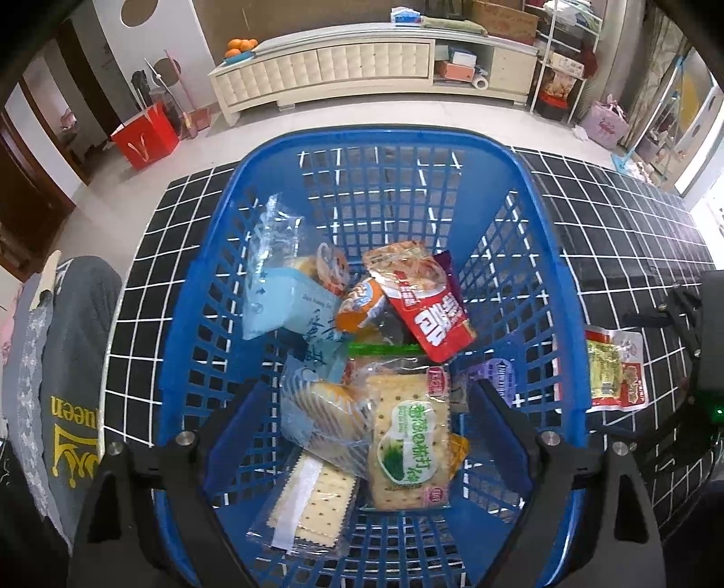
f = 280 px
**By what amount is the point at <300, 472> deeper than the point at <218, 281>?**
2.6cm

**Pick the farther one: the point at <285, 104> or the point at <450, 142>.**
the point at <285, 104>

**Could you tell me how far apart the point at <413, 134> and the point at <285, 104> really are?**
147.3cm

**In this image, which is closer: the point at <192, 196> or the point at <241, 273>?**
the point at <241, 273>

**Quick sanity check: the point at <413, 134> more than 30cm out from the camera? Return a boolean.**
false

**In the actual world, the point at <300, 472> is how far from the point at <241, 273>?**
13.1cm

**So how far is the point at <450, 142> from the point at <192, 196>?**
36.8cm

